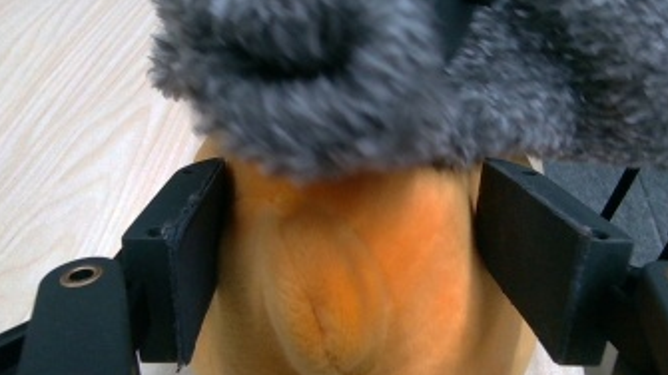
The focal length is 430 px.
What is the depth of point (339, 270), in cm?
7.6
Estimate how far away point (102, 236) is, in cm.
21.0
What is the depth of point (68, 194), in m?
0.23
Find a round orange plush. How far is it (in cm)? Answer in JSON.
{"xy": [363, 312], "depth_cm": 7.5}
